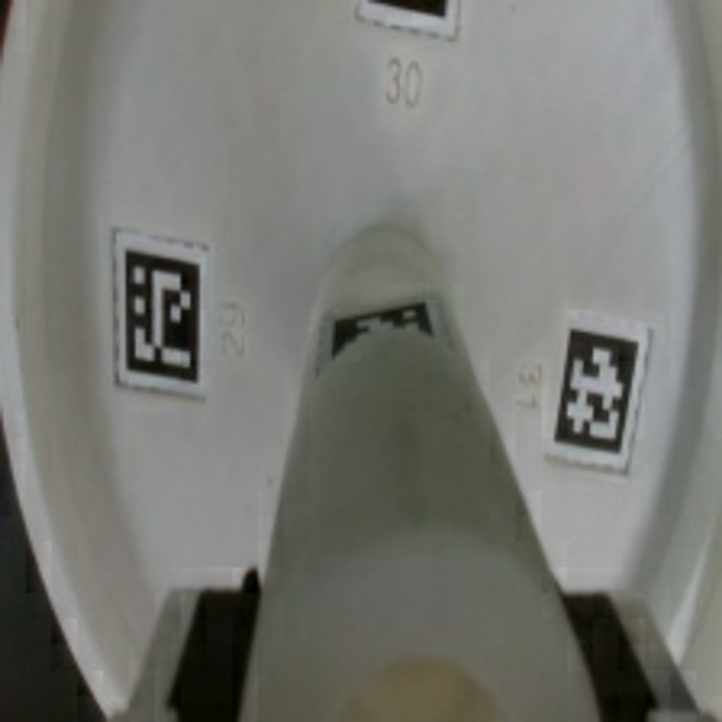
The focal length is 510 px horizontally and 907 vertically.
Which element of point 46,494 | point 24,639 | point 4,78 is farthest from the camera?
point 24,639

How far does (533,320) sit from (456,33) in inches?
1.98

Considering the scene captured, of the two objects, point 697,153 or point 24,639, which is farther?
point 24,639

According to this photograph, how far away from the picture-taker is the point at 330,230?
0.141 m

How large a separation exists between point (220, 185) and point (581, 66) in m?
0.098

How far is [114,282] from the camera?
144 millimetres

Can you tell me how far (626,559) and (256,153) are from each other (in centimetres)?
13.2

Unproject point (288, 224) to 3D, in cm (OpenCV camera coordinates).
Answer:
(-2.2, -2.1, 14.1)

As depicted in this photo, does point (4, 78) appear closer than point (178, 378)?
Yes

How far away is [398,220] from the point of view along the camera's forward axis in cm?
14.1

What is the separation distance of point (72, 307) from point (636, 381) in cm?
16.2

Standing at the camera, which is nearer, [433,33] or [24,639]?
[433,33]

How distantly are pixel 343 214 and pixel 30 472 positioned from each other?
95mm

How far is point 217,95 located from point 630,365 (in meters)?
0.124

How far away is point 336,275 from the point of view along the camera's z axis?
139mm

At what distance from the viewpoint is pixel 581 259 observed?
144 mm

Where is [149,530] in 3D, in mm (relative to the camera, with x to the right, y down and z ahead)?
(-67, 30, 158)

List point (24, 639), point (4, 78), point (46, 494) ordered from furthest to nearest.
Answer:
point (24, 639)
point (46, 494)
point (4, 78)

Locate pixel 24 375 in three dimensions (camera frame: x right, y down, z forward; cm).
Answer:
(-9.2, 0.3, 13.7)

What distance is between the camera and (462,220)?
14.1 centimetres

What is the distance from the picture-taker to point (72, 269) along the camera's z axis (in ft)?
0.464

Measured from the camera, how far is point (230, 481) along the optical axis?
0.155m

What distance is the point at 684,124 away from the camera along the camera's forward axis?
137 mm
